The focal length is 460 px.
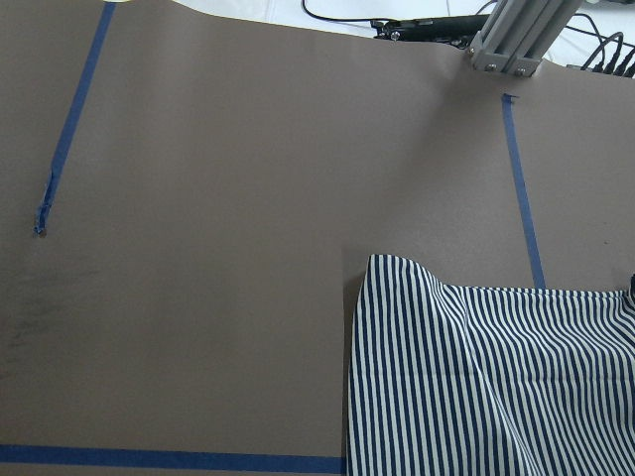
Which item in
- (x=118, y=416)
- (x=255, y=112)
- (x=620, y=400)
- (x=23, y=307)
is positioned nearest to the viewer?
(x=118, y=416)

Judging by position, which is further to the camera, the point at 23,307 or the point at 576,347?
the point at 576,347

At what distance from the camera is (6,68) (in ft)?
1.309

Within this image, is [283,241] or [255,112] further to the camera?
[255,112]

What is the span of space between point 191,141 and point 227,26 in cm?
14.4

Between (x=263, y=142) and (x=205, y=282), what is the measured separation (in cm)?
13.8

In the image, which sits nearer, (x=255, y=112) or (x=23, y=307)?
(x=23, y=307)

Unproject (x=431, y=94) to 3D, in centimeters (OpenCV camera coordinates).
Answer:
(11.3, -14.4, 45.8)

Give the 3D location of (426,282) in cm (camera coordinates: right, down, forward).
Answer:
(8.6, 3.3, 36.3)

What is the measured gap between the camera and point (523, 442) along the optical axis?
0.320 m

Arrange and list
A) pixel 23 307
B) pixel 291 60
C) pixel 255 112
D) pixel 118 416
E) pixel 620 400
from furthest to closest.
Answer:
pixel 291 60 > pixel 255 112 > pixel 620 400 > pixel 23 307 > pixel 118 416

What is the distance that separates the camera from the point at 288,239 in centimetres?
36.9

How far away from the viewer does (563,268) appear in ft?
1.294

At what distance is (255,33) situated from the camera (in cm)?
46.0

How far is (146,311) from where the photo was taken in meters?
0.328

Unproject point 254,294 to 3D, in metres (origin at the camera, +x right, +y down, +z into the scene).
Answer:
(-0.047, 0.041, 0.345)

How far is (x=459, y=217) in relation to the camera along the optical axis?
40.1cm

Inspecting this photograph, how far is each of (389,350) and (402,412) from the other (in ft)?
0.141

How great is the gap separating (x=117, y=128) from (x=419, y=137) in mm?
268

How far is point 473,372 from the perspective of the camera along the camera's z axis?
1.097 feet

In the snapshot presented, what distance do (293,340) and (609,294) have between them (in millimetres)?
272

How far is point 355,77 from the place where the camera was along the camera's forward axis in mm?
453

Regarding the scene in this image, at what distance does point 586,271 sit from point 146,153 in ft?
1.273
